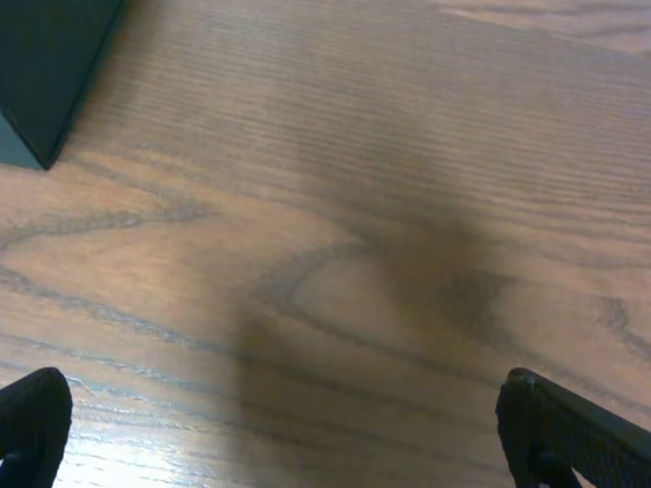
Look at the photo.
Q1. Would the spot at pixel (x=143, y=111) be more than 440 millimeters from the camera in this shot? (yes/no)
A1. No.

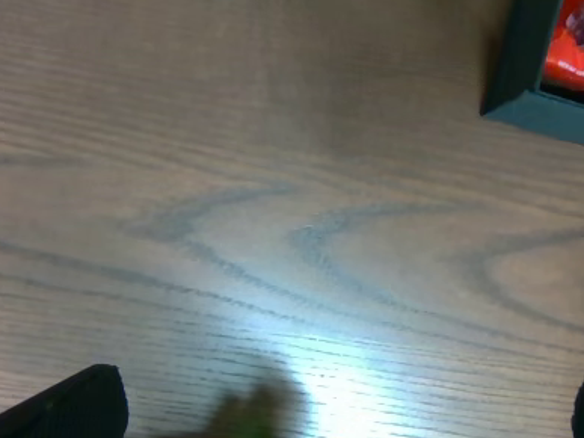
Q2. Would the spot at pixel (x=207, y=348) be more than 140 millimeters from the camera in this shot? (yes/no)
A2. Yes.

